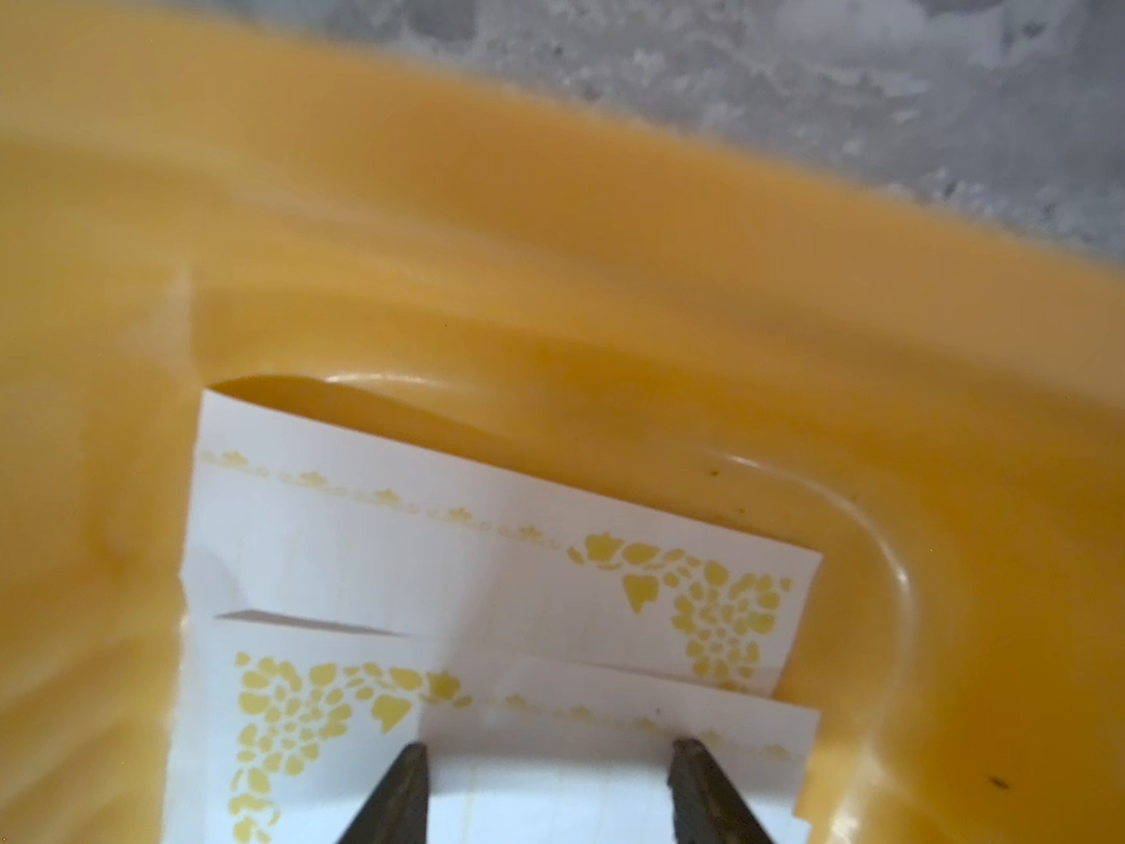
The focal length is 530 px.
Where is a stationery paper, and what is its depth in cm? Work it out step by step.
Position in the image: (352, 528)
Edges: (192, 500), (785, 657)
Size in the image = sqrt((785 - 192)**2 + (657 - 500)**2) = 613 px
Real size ~ 10.0 cm
Depth = focal length * real size / size in the image = 530 * 10.0 / 613 = 8.6 cm
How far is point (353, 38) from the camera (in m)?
0.080
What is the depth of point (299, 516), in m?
0.084
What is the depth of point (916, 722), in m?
0.091
